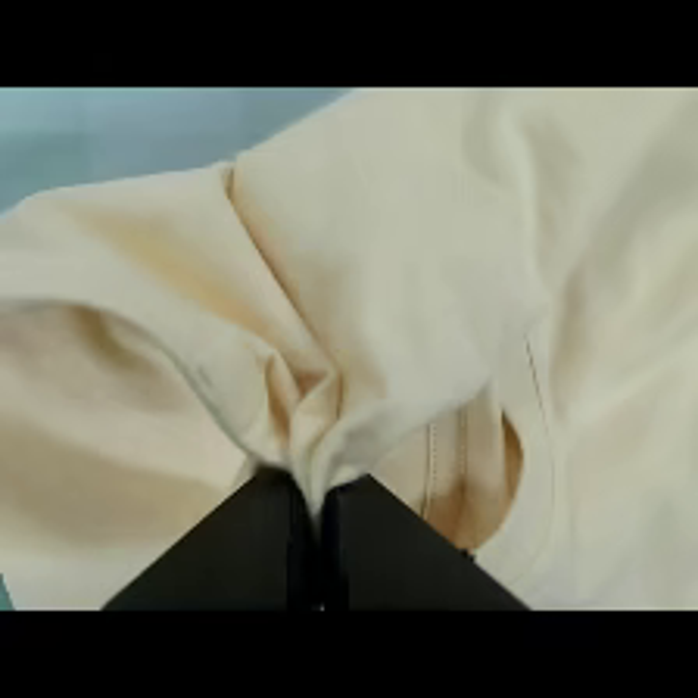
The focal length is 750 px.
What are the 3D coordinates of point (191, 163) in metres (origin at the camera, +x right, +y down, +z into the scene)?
(-0.034, -0.051, 0.193)

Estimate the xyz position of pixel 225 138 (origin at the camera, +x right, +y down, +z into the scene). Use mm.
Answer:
(-26, -58, 194)

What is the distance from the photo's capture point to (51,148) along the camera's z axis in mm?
182

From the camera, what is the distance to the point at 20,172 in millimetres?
181

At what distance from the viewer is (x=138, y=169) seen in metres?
0.189

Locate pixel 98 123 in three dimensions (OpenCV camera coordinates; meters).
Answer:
(-0.056, -0.059, 0.184)

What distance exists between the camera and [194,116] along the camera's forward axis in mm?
191

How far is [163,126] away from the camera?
189mm

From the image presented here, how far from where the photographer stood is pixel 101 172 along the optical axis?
18.7 cm

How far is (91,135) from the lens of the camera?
0.184 meters

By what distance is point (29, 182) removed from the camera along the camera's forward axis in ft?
0.597

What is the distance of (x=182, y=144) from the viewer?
0.191 m
